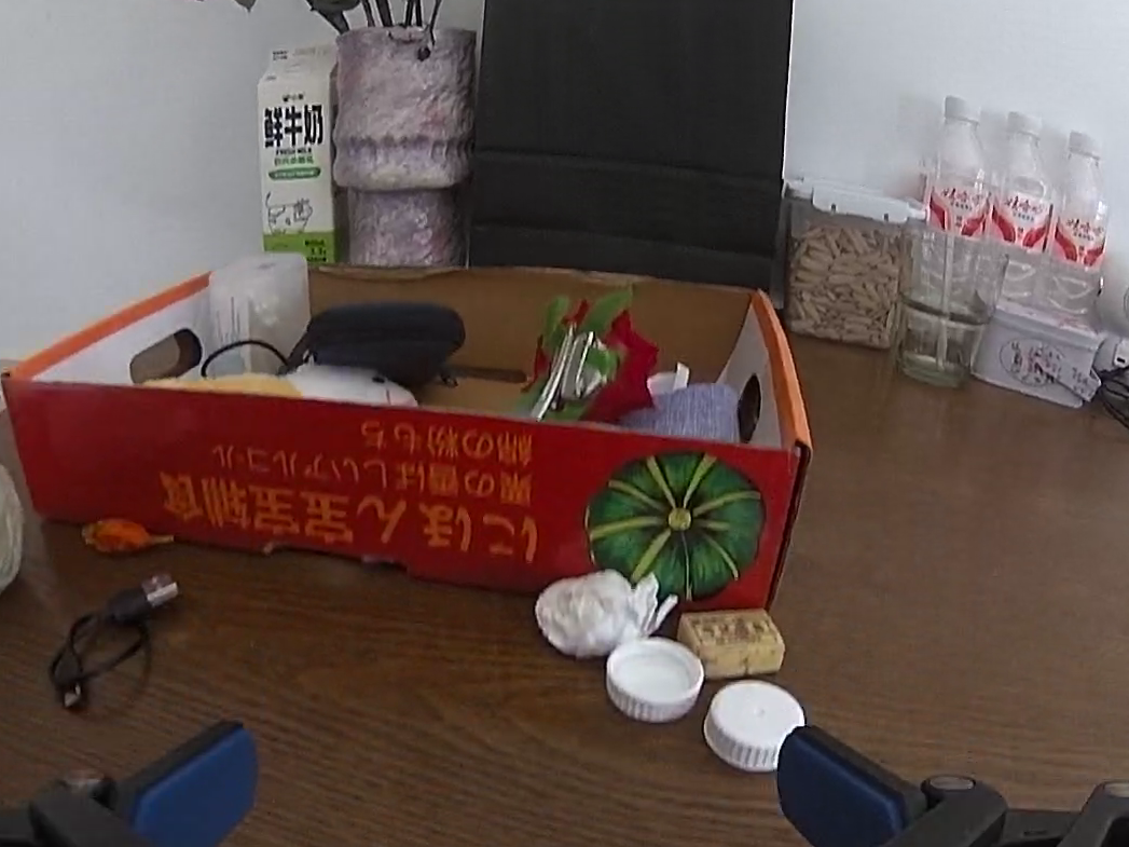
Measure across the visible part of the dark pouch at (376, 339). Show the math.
Actual size ≈ 7.1 cm
Edge pixels: (305, 329), (458, 351)
Apparent size = √((458 - 305)² + (351 - 329)²) = 155 px
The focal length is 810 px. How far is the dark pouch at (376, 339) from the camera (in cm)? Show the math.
Depth = focal length × actual size / apparent size = 810 × 7.1 / 155 = 37.1 cm
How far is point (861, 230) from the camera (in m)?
0.562
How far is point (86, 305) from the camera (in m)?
0.953
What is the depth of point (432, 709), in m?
0.243
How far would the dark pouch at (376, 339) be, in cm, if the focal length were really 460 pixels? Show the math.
Depth = focal length × actual size / apparent size = 460 × 7.1 / 155 = 21.1 cm
